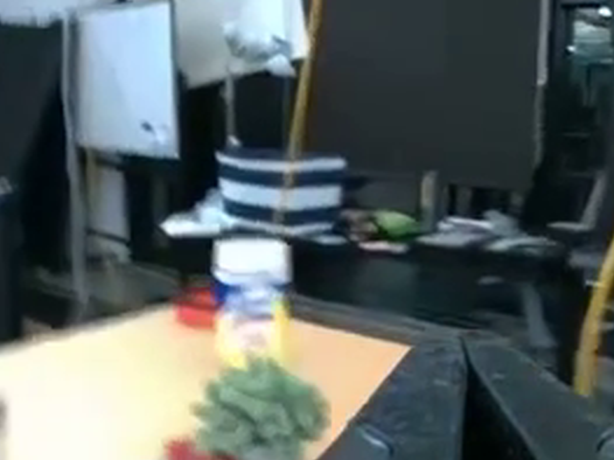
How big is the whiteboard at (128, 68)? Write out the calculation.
Real size ≈ 85.2 cm
Edge pixels: (128, 3), (128, 152)
Size in the image = 152 − 3 = 149 px
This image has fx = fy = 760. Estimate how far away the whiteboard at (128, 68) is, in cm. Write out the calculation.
Distance = focal length × real size / size in the image = 760 × 85.2 / 149 = 434.6 cm
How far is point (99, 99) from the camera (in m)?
4.23
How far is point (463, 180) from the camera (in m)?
3.10
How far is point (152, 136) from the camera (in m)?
4.36
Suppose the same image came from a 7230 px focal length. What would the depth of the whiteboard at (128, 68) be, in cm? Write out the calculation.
Distance = focal length × real size / size in the image = 7230 × 85.2 / 149 = 4134.2 cm
